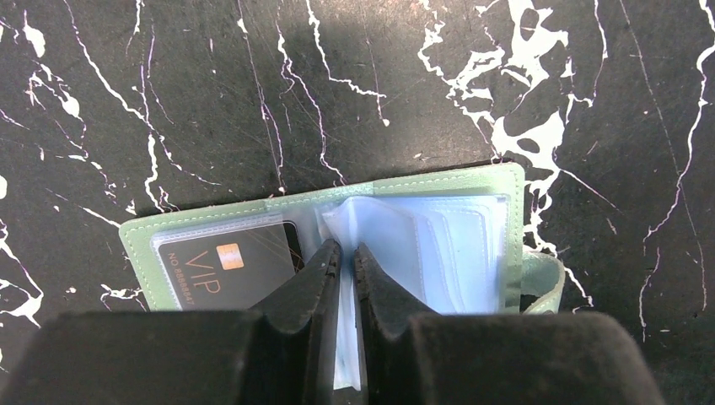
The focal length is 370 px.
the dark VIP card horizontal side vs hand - left
